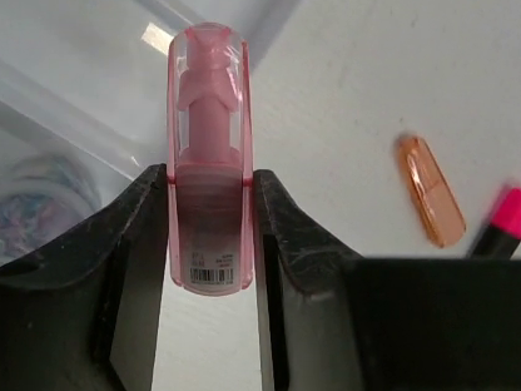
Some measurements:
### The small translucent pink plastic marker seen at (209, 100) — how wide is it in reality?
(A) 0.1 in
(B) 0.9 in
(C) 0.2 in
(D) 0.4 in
(B) 0.9 in

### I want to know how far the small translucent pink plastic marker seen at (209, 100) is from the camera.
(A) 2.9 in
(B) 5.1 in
(B) 5.1 in

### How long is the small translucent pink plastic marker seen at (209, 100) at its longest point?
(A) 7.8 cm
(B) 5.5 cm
(A) 7.8 cm

